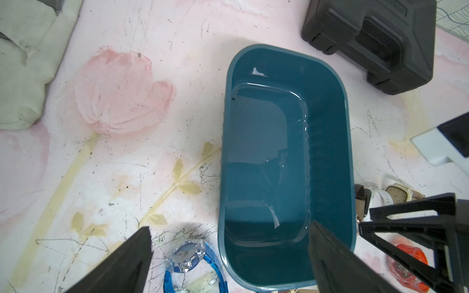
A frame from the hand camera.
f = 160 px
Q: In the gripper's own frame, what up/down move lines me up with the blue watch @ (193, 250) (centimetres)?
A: Down 9.2 cm.
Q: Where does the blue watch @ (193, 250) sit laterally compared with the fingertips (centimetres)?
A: Left 4.2 cm.
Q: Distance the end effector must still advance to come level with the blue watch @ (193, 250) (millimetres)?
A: Around 48 mm.
